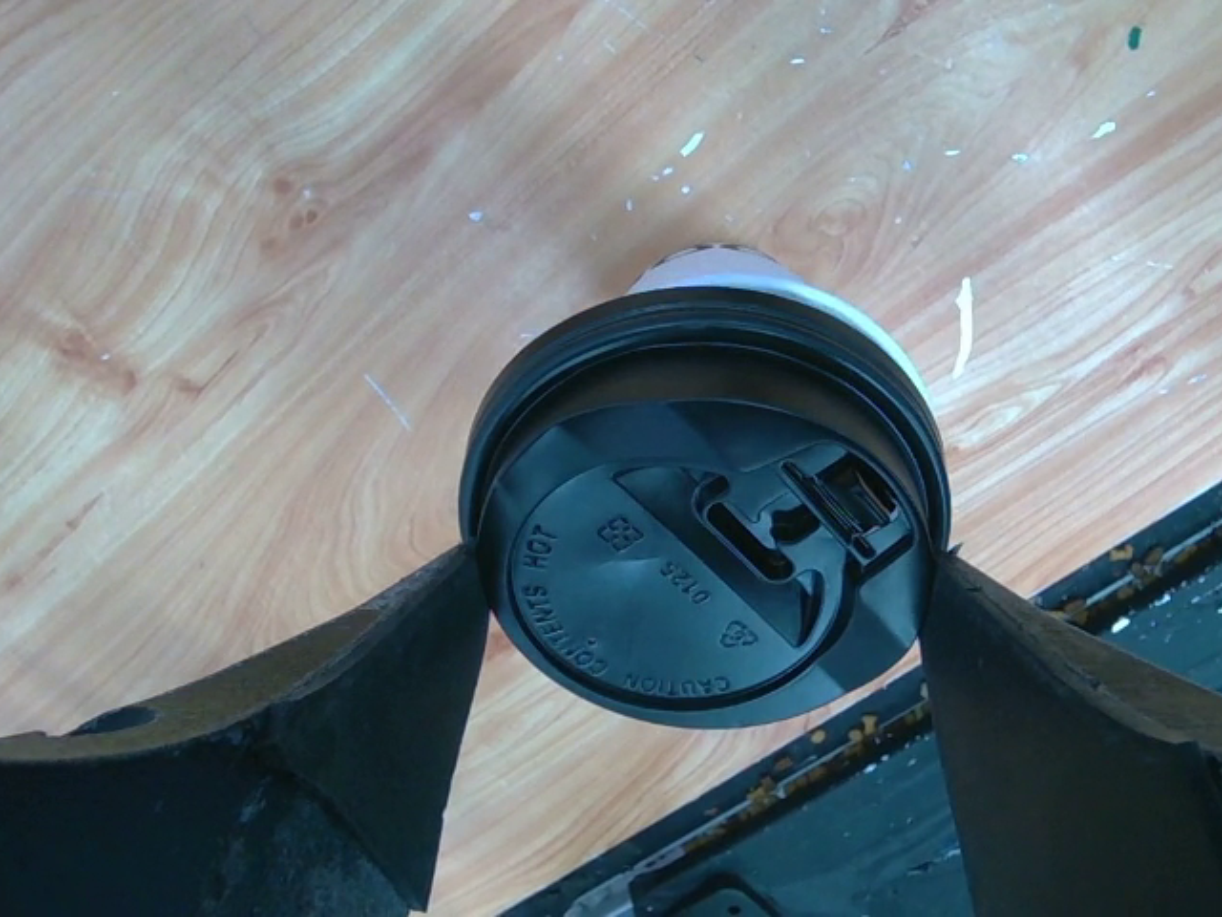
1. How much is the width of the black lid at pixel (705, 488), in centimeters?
About 8 cm.
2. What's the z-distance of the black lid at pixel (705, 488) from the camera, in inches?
It's about 5 in away.
